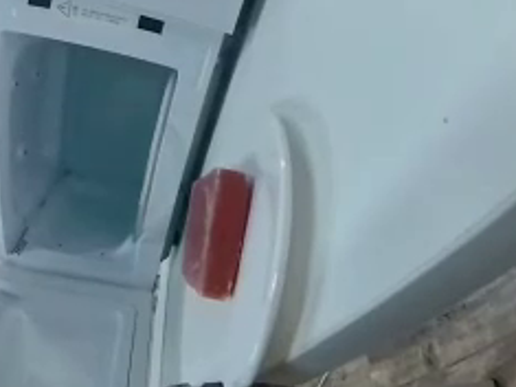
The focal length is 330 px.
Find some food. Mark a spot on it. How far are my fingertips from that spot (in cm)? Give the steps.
Where the fingertips would meet: at (213, 379), depth ≈ 10.7 cm
Food: at (218, 231), depth ≈ 16.5 cm
Ahead = object depth − fingertip depth = 16.5 − 10.7 = 5.8 cm
Right of the fingertips ≈ -0.1 cm
Down from the fingertips ≈ -4.9 cm
Distance = √(ahead² + right² + down²) = √(5.8² + (-0.1)² + (-4.9)²) = 7.6 cm
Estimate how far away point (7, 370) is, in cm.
30.2
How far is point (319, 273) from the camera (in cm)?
11.6
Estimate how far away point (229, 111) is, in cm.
28.8
